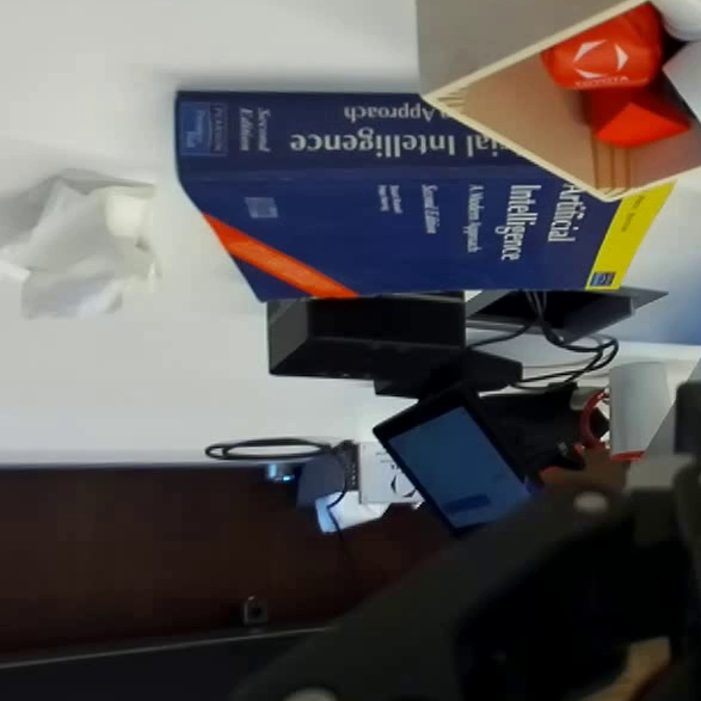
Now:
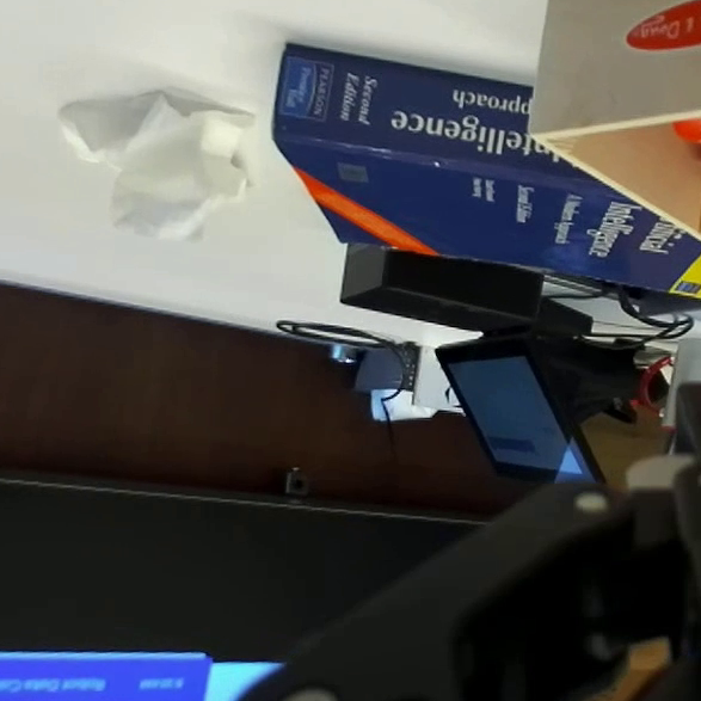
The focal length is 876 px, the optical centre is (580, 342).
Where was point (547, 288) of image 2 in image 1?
[471, 334]
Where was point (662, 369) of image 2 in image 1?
[598, 405]
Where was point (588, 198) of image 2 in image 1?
[489, 186]
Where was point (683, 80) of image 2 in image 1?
[548, 10]
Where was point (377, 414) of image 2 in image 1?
[326, 526]
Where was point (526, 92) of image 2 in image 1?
[412, 97]
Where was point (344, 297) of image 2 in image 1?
[273, 367]
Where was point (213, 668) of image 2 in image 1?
out of view
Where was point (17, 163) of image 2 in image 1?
out of view
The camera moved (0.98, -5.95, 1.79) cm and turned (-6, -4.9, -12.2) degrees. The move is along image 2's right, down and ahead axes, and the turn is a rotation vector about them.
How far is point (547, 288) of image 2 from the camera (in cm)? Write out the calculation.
Match in image 1: (471, 334)
Lens distortion: small
Corrected for the turn = (471, 334) rotated by (6, 4.9, 12.2) degrees = (559, 228)
Parallax in y = 228 - 288 = -60 px
Pixels from centre = 228 - 342 = -114 px
Depth = (focal length * move down - pixels from centre * move ahead) / parallax = (876 * (-5.95) - (-114) * 1.79) / (-60) = (-5212.2 - (-204.06)) / (-60) = -5008.14 / (-60) = 83.5 cm
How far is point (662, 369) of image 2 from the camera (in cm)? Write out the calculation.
Match in image 1: (598, 405)
Lens distortion: small
Corrected for the turn = (598, 405) rotated by (6, 4.9, 12.2) degrees = (669, 324)
Parallax in y = 324 - 369 = -45 px
Pixels from centre = 324 - 342 = -18 px
Depth = (focal length * move down - pixels from centre * move ahead) / parallax = (876 * (-5.95) - (-18) * 1.79) / (-45) = (-5212.2 - (-32.22)) / (-45) = -5179.98 / (-45) = 115.1 cm
